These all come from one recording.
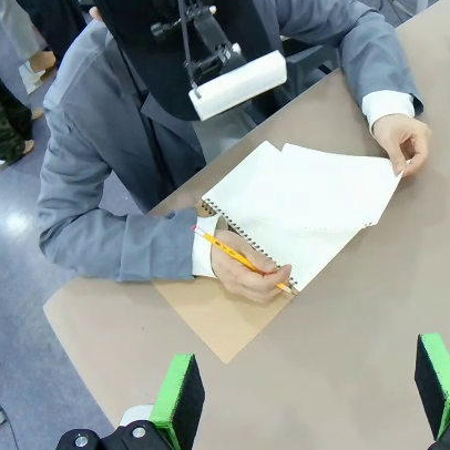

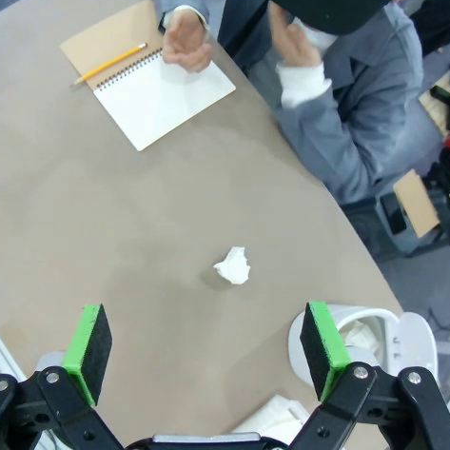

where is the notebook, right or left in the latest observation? Left
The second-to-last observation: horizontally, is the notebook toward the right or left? Right
